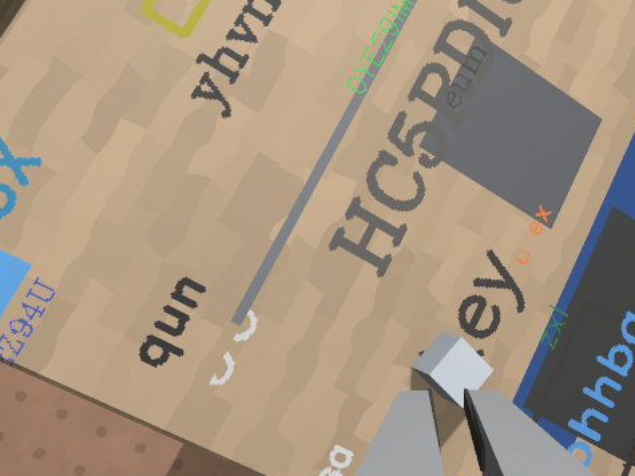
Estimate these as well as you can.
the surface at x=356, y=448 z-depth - 25 cm.
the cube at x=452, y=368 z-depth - 24 cm.
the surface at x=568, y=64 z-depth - 28 cm.
